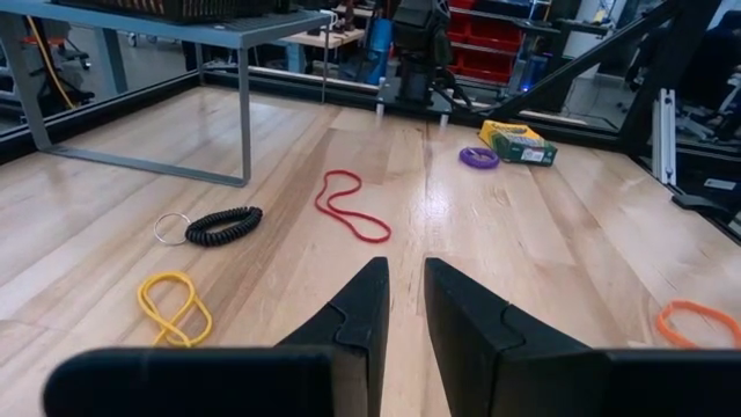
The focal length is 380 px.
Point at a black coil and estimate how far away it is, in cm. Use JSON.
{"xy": [246, 214], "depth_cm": 30.9}
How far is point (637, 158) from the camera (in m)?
0.60
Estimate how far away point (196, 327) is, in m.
0.21
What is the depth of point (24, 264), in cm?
23.9
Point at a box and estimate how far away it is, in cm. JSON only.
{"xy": [518, 145], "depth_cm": 50.0}
